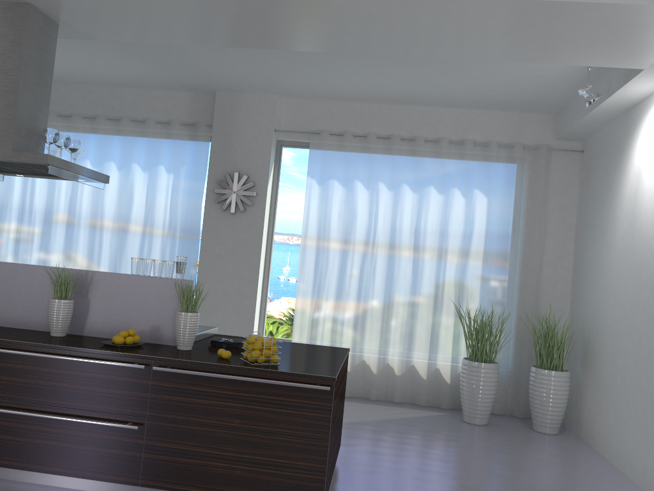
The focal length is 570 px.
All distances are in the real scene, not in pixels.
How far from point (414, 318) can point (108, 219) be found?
393 cm

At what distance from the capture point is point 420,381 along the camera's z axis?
6515mm

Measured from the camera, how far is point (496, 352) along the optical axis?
19.7 feet

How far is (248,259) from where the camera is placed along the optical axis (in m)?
6.74

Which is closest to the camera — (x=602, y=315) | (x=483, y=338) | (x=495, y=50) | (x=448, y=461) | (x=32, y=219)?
(x=495, y=50)

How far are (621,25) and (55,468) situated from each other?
4.48m

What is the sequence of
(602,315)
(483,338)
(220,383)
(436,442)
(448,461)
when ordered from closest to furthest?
(220,383)
(448,461)
(436,442)
(602,315)
(483,338)

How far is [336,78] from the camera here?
6051 mm

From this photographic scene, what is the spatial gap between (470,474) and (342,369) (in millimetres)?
1440

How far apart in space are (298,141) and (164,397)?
4306 mm

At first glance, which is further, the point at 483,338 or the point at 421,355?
the point at 421,355

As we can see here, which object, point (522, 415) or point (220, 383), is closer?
point (220, 383)

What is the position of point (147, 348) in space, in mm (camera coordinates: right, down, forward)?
(-1152, 657, 3630)

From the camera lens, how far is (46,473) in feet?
11.1

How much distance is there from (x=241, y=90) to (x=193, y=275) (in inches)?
90.6

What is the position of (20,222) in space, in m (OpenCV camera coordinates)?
(-3.85, -0.29, 7.12)

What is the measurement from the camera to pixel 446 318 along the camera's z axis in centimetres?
654

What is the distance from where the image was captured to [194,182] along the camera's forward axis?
22.6 ft

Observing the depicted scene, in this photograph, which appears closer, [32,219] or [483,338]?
[483,338]

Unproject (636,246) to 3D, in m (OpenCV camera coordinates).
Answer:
(2.66, 0.01, 4.87)

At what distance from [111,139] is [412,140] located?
3745 mm

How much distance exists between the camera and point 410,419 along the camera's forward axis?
230 inches

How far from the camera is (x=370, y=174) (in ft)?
21.9
